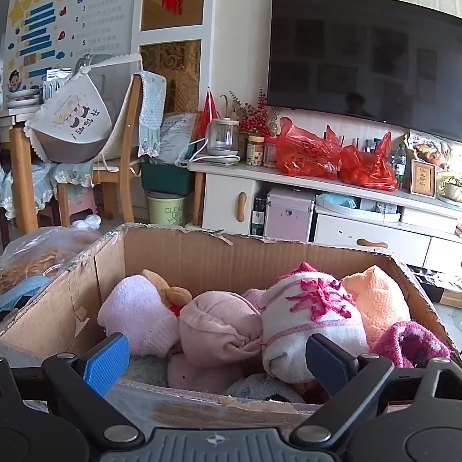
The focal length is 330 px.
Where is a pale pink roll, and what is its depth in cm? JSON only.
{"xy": [217, 329], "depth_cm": 21.8}
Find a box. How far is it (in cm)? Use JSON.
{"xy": [191, 403], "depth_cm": 15.0}
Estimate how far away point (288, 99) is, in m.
1.492
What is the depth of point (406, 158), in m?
1.366
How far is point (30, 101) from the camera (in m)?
1.258
